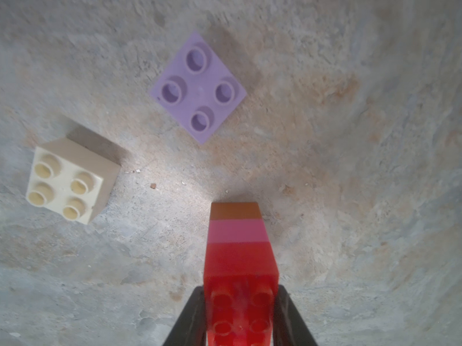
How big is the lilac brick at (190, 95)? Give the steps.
Physical size ≈ 3.1 cm
Edge pixels: (171, 115), (223, 63)
Size in the image = √((223 - 171)² + (115 - 63)²) = 74 px
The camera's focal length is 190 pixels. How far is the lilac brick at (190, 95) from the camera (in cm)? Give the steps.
Depth = focal length · physical size / size in the image = 190 · 3.1 / 74 = 8.0 cm
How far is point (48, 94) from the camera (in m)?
0.100
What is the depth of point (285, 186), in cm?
12.8
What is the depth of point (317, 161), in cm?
12.2
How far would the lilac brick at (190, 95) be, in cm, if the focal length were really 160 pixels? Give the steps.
Depth = focal length · physical size / size in the image = 160 · 3.1 / 74 = 6.7 cm
